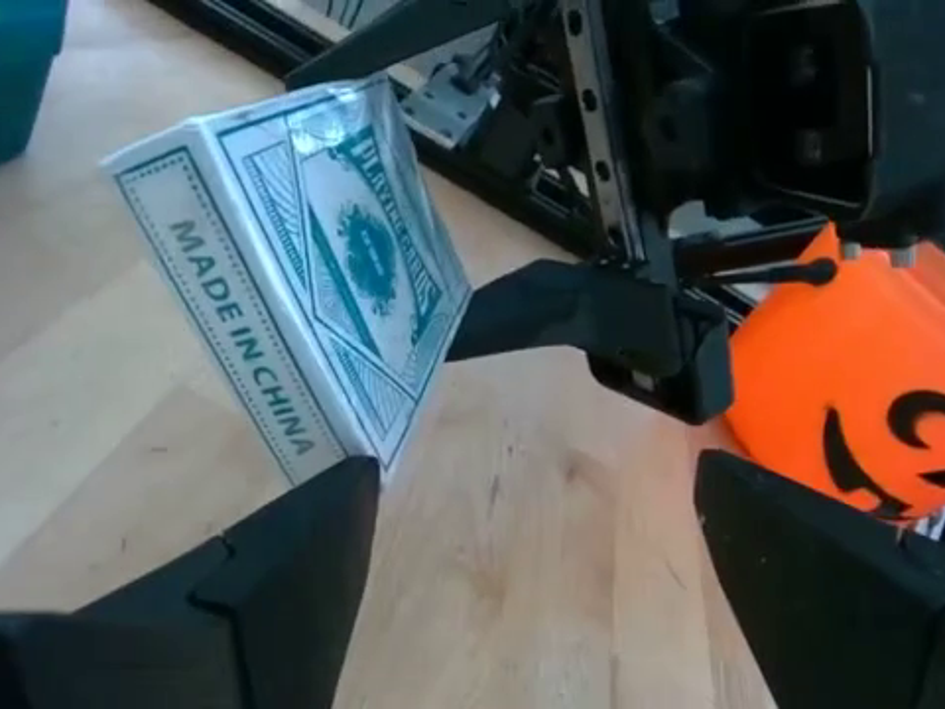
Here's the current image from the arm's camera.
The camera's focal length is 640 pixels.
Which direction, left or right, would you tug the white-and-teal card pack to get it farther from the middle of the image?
left
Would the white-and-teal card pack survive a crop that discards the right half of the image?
yes
